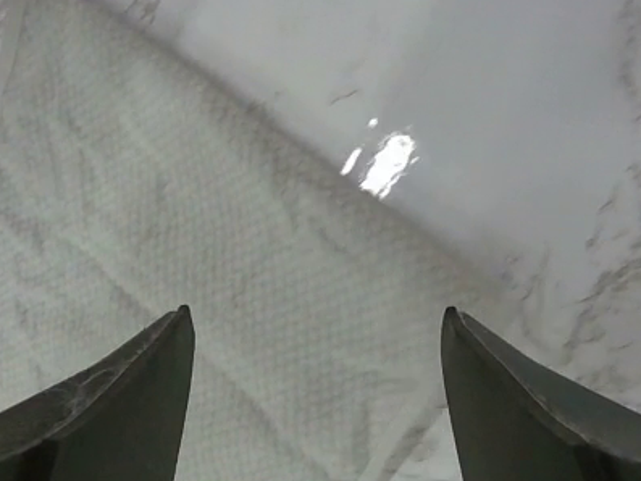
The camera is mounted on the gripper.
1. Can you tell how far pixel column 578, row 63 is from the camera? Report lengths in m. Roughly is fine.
Around 0.20 m.
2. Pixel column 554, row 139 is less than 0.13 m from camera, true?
No
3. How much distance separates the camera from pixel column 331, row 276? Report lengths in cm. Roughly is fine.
24 cm, roughly.
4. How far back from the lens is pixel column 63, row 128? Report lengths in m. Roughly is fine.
Pixel column 63, row 128 sits about 0.29 m away.
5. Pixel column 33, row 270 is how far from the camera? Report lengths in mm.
Roughly 303 mm.
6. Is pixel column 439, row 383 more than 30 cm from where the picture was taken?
No
